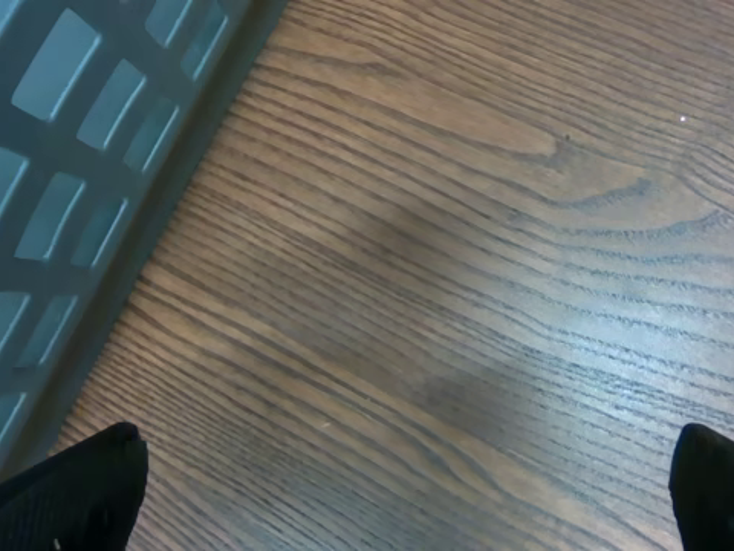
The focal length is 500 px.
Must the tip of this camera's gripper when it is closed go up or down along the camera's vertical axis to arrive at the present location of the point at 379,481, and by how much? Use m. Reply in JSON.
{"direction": "down", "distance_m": 0.047}

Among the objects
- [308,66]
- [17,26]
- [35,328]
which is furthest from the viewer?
[308,66]

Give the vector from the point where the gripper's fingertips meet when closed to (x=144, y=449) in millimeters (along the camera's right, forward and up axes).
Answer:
(-49, 3, 1)

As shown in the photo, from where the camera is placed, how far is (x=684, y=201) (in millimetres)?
190

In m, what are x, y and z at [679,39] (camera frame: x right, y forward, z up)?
(0.132, 0.199, 0.100)

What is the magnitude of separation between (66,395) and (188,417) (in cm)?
4.9

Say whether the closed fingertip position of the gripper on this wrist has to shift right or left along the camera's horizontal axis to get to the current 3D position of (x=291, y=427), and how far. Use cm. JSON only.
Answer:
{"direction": "left", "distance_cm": 3.7}

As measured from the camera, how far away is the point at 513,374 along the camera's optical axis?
7.59 inches

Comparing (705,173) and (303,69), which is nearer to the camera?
(705,173)

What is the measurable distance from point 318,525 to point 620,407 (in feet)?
0.417

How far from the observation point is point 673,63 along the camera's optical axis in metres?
0.198

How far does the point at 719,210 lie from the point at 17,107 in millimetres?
232

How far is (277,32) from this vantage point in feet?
0.761

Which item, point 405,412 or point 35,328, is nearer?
point 35,328

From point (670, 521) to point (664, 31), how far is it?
20.1 cm

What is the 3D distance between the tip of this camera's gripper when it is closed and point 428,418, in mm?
105

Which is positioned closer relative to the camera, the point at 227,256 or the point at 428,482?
the point at 428,482

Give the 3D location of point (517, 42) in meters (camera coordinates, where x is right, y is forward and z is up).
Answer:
(0.066, 0.211, 0.101)

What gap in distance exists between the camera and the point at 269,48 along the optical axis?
0.232 metres

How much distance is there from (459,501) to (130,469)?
13.7cm

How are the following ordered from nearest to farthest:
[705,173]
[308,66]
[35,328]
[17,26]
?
[17,26], [35,328], [705,173], [308,66]

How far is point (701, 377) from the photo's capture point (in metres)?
0.180

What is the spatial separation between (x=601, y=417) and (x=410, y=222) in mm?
108

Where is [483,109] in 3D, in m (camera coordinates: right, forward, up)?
(0.050, 0.210, 0.071)

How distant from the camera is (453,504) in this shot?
0.623ft

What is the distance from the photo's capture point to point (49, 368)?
0.595 feet

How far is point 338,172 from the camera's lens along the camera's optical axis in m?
0.217
